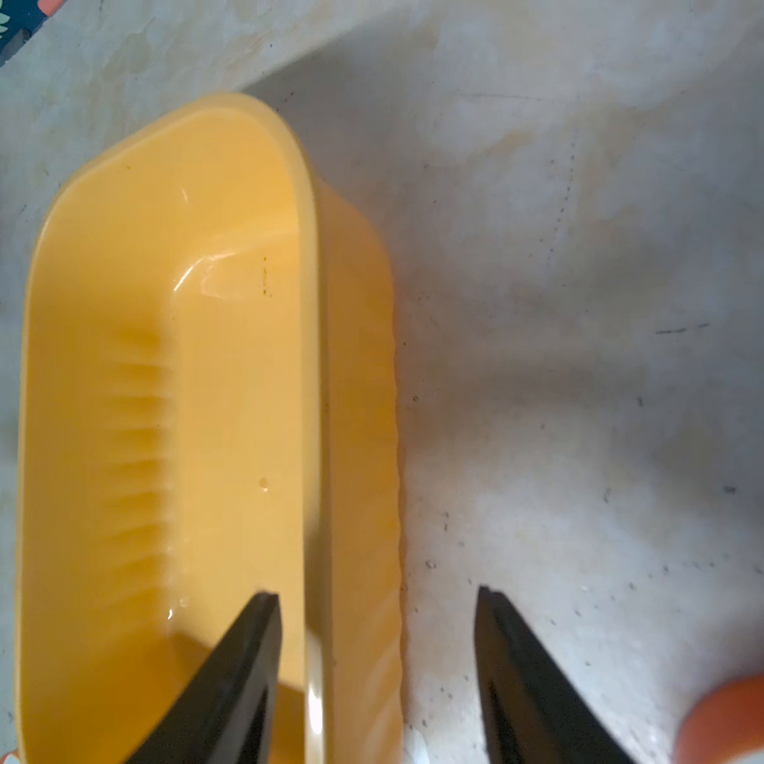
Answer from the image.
**Question:** Would moving the gripper 20 cm in its pointing direction leave it still before the yellow storage box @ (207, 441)?
**Answer:** no

**Question:** Should the TCP slide left or right to align with the yellow storage box?
**Answer:** I'm going with left.

